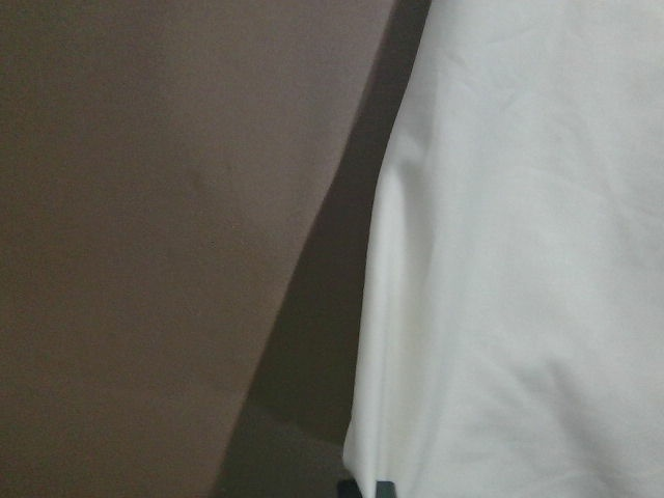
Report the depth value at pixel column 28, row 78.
Close to 7.0 inches.
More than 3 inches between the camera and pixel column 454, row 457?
yes
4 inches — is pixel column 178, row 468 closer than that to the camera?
no
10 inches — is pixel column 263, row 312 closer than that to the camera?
yes
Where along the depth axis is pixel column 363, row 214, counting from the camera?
Estimated at 7.8 inches.
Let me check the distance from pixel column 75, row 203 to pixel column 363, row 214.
It's about 4.3 inches.
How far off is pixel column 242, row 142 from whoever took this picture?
Around 7.5 inches.
